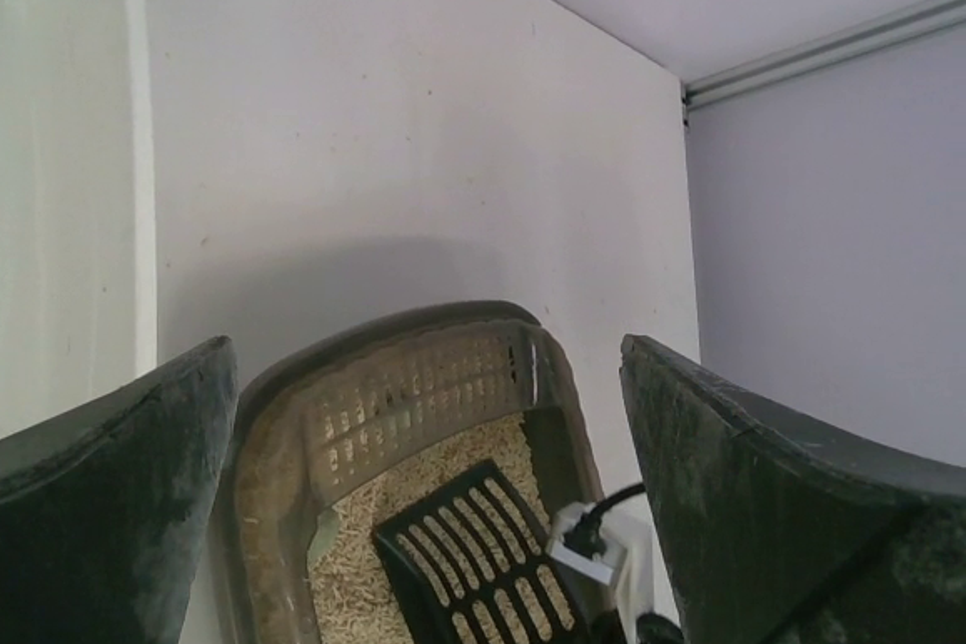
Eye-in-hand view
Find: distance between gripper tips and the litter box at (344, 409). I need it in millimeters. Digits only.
183
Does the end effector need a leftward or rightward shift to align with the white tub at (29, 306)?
left
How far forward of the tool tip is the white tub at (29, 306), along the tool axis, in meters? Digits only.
0.095
